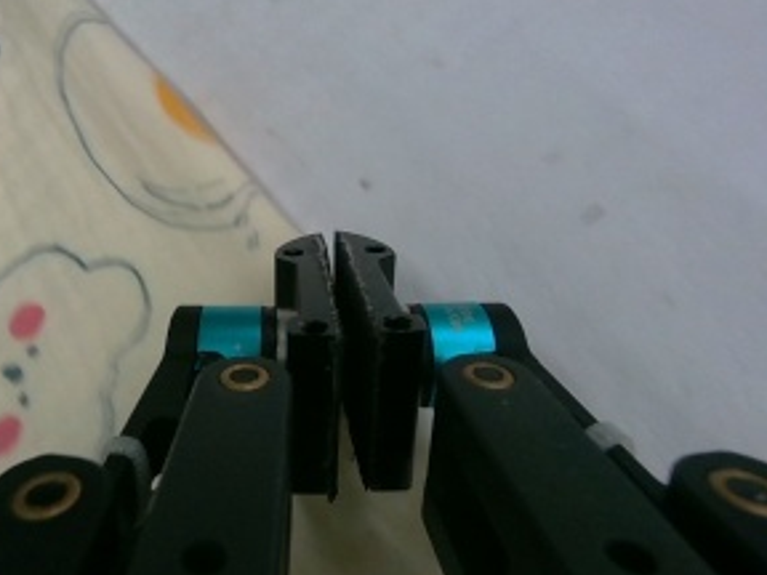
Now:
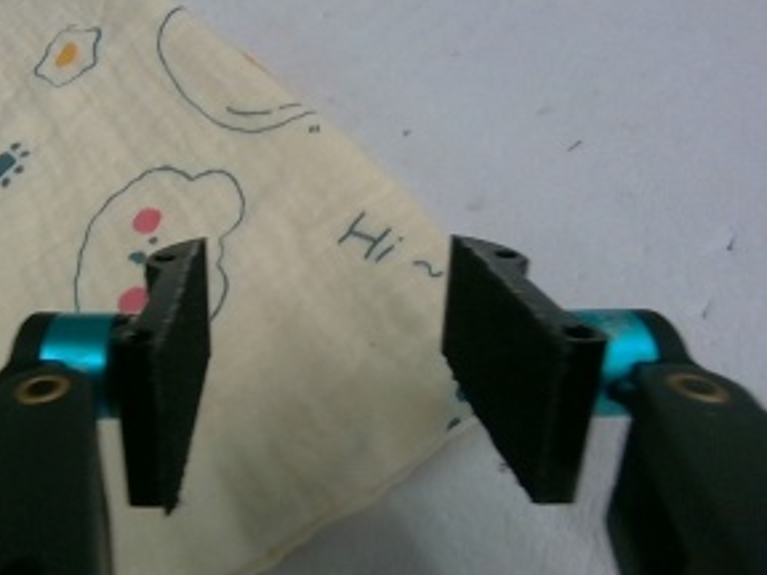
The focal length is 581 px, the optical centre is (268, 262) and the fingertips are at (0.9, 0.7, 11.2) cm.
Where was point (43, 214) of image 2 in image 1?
out of view
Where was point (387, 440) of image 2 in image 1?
out of view
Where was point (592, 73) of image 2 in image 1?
[624, 96]
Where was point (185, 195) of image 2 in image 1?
[77, 290]
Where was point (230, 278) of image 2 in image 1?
[119, 411]
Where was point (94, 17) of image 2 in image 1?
out of view
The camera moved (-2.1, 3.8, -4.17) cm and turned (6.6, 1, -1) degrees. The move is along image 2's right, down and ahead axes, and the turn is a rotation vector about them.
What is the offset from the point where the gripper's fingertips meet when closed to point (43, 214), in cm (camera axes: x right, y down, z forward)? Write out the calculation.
Match in image 1: out of view, so can't triangulate
Depth ~ 17.7 cm
Right of the camera = (x - centre x) * depth / focal length = (43 - 268) * 17.7 / 581 = -6.9 cm
Down from the camera = (y - centre y) * depth / focal length = (214 - 262) * 17.7 / 581 = -1.5 cm
Offset = (right, down, depth) - fingertips = (-6.9, -1.5, 17.7) - (0.9, 0.7, 11.2) = (-7.8, -2.2, 6.5) cm
Between the fingers? no
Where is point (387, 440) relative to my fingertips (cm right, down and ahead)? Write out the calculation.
Match in image 1: out of view, so can't triangulate
Depth ~ 12.1 cm
Right of the camera = (x - centre x) * depth / focal length = (387 - 268) * 12.1 / 581 = 2.5 cm
Down from the camera = (y - centre y) * depth / focal length = (440 - 262) * 12.1 / 581 = 3.7 cm
Offset = (right, down, depth) - fingertips = (2.5, 3.7, 12.1) - (0.9, 0.7, 11.2) = (1.6, 3.0, 0.9) cm
Between the fingers? no
